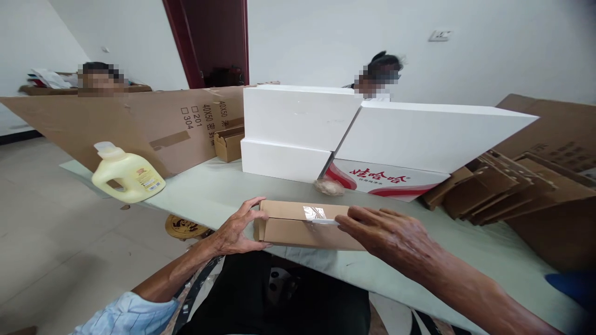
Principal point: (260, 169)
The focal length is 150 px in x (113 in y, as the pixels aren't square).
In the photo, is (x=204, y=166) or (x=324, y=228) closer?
(x=324, y=228)

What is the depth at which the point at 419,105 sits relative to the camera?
1.337ft

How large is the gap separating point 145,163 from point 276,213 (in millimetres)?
513

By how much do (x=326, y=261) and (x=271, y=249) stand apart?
0.153 metres

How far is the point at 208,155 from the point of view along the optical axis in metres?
0.815

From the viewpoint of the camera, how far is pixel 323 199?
22.92 inches

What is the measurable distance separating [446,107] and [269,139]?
1.659 feet

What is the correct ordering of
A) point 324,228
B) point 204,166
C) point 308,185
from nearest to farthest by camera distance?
point 324,228 → point 308,185 → point 204,166

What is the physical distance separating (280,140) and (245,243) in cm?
43.3

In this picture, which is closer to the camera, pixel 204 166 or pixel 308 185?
pixel 308 185

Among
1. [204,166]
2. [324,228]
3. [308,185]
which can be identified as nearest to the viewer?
[324,228]

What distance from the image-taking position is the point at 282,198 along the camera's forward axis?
0.567 metres

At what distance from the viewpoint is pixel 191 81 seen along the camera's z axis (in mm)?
1900

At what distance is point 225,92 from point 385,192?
89.4cm

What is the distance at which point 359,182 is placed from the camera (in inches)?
23.31

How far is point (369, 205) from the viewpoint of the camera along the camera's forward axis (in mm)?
567

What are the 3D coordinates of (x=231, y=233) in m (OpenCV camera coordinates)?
(-0.055, 0.163, 0.280)

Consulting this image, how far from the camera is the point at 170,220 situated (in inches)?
30.58

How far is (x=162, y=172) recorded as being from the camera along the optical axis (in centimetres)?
63.5

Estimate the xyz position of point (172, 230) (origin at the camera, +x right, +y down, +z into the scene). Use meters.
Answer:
(-0.433, 0.403, 0.721)

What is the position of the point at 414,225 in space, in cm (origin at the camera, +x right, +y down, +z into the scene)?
(20.2, 9.9, 19.2)

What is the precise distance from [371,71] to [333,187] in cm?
97.3
